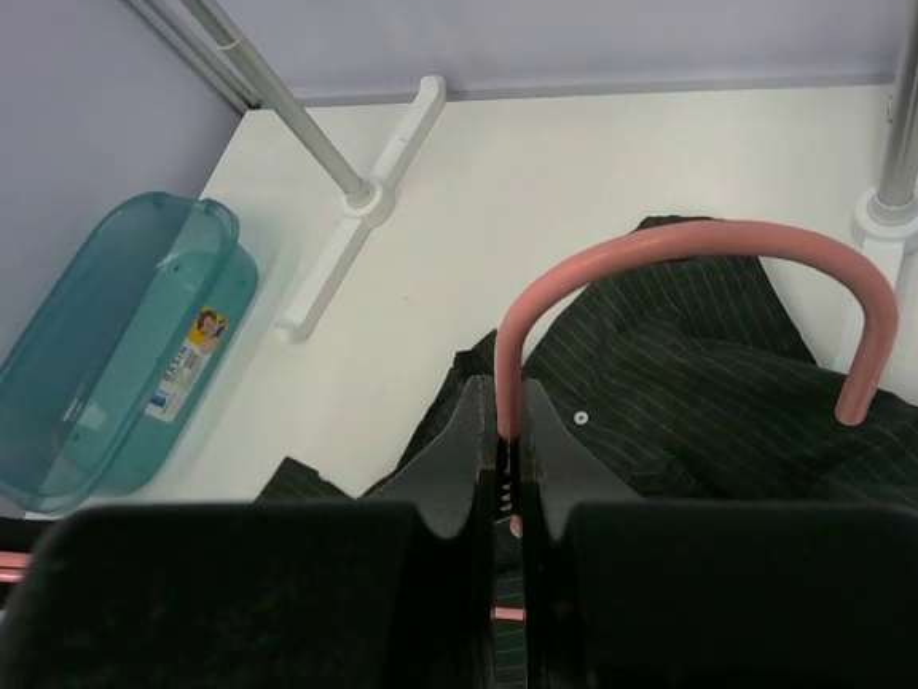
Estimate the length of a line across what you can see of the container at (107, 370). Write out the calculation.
Real size ≈ 36.2 cm
Opposite edges: (25, 507), (213, 202)
Size in pixels = √((213 − 25)² + (507 − 202)²) = 358 px
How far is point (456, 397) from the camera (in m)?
0.546
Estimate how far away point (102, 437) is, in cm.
72.4
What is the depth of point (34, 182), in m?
0.722
